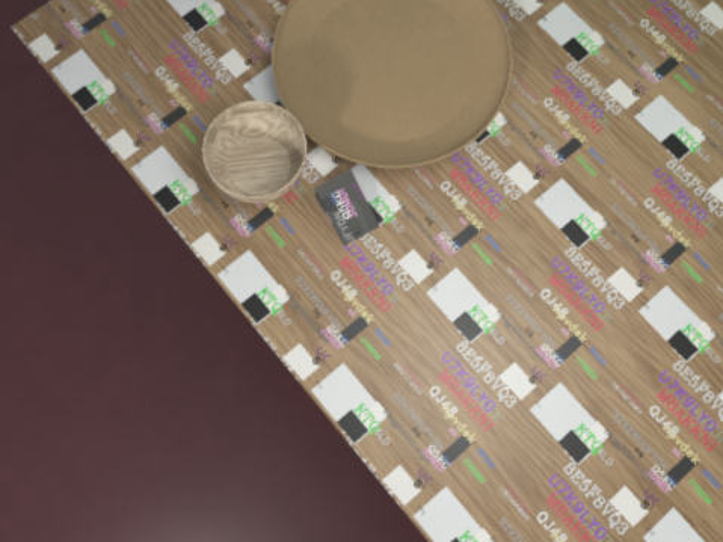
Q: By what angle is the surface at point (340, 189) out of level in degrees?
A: 23
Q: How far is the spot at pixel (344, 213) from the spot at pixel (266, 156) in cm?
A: 10.9
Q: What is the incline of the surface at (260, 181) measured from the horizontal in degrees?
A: 0
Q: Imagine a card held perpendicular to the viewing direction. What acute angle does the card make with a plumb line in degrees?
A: 77
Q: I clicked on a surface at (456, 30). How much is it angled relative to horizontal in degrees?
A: 1
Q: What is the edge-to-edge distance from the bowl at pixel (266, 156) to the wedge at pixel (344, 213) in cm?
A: 1.9
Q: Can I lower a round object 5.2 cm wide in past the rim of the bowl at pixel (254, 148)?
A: yes
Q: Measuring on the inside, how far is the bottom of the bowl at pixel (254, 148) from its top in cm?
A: 4.7
